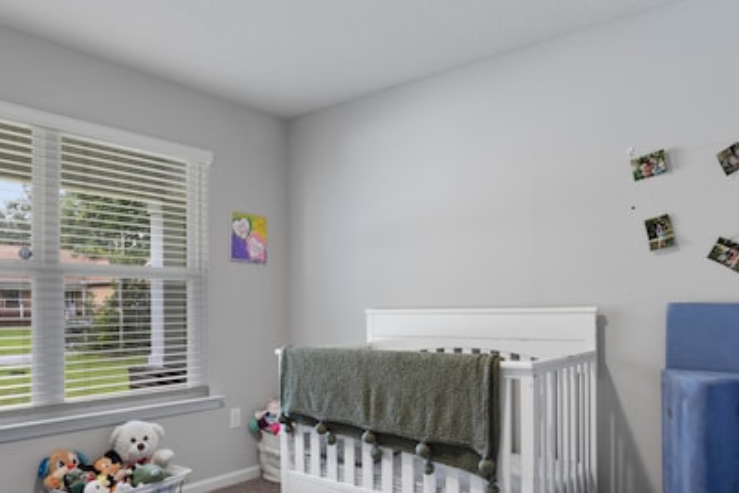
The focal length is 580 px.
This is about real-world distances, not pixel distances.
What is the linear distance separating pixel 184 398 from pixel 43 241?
3.48ft

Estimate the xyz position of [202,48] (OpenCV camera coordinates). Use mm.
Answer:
(-770, -900, 2740)

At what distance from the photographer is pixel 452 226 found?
295 centimetres

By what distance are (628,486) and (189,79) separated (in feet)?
9.33

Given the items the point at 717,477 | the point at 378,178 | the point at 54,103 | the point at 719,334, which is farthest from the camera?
the point at 378,178

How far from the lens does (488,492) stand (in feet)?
6.41

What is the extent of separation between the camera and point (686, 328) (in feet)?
7.20

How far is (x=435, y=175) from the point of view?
3032 millimetres

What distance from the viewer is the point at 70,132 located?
267 centimetres

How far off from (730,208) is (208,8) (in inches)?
84.9

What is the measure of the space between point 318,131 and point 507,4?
57.9 inches

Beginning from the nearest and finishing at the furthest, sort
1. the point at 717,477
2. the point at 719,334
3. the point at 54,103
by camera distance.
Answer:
the point at 717,477 → the point at 719,334 → the point at 54,103

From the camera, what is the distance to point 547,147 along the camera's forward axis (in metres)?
2.67

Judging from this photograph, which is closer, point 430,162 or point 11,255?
point 11,255

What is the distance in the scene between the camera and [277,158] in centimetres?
366

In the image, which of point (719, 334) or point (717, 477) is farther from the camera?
point (719, 334)

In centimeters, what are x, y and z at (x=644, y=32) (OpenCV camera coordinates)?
(111, -86, 247)

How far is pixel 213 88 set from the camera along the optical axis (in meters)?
3.22

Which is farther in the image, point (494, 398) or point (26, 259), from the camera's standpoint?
point (26, 259)

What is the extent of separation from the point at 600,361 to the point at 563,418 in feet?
1.22

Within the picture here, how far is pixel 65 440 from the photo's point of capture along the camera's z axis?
8.18 ft

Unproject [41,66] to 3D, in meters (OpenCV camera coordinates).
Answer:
(-1.45, -0.78, 2.61)

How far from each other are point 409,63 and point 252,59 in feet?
2.51
